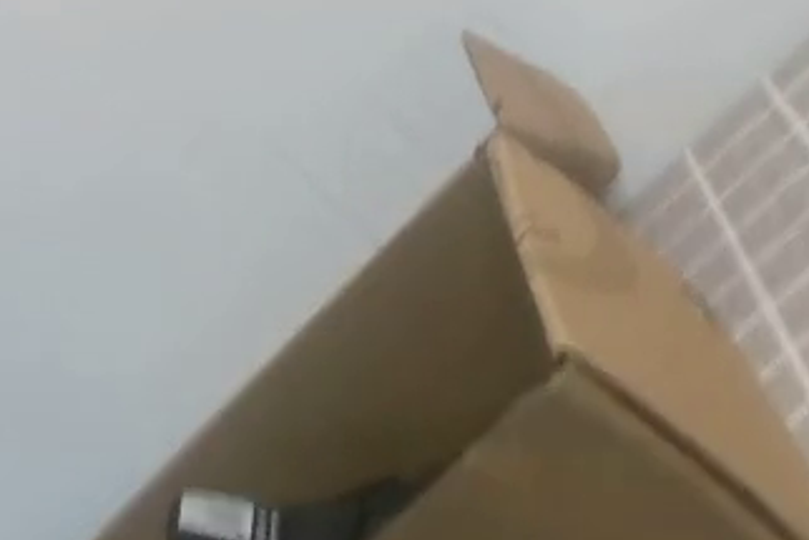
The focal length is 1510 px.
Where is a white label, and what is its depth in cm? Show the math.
Pixel: (219, 516)
Edge pixels: (178, 509), (255, 522)
Size in pixels = √((255 - 178)² + (522 - 509)²) = 78 px
Real size ≈ 3.0 cm
Distance = focal length · real size / size in pixels = 1510 · 3.0 / 78 = 58.1 cm
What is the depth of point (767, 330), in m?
0.568
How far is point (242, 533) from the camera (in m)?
0.573
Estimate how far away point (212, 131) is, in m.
0.732
